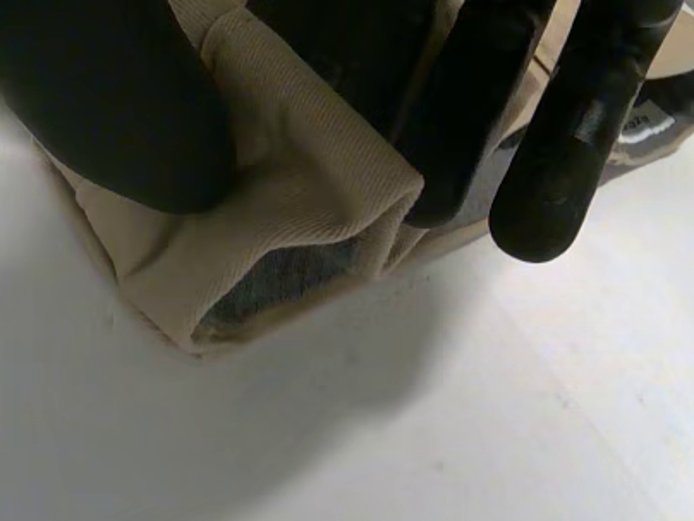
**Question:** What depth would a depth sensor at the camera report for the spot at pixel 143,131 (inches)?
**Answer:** 2.9 inches

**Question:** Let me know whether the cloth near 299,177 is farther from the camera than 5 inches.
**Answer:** No

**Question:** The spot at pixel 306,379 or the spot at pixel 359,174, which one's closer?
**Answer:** The spot at pixel 359,174

